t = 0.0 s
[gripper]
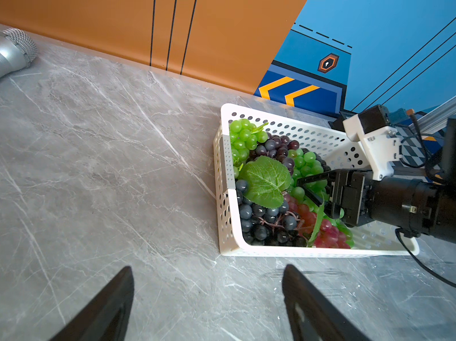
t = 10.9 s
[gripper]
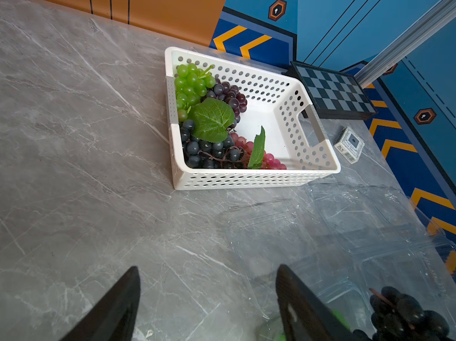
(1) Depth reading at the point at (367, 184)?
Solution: approximately 0.527 metres
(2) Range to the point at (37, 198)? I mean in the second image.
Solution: approximately 0.207 metres
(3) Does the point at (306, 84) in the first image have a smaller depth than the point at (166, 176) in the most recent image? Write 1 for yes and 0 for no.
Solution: 0
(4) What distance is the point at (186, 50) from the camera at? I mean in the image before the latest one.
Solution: approximately 0.422 metres
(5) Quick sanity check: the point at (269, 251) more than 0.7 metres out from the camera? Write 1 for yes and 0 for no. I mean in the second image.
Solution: 0
